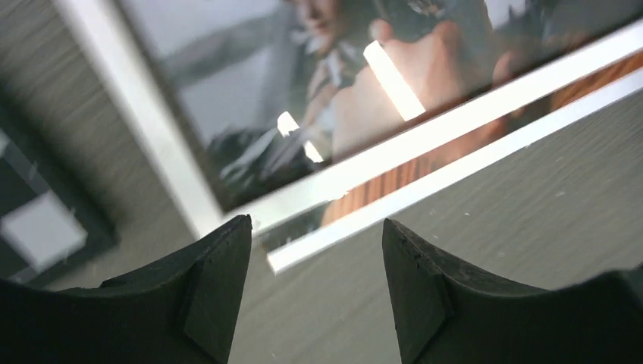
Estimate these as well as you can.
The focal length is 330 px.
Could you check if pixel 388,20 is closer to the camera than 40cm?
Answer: Yes.
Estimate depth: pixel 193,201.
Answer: About 21.8cm.
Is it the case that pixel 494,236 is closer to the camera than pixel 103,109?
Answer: No.
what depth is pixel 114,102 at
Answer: About 22.1cm.
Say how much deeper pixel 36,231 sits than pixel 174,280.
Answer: About 13.5cm.
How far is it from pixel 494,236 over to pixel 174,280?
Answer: About 29.2cm.
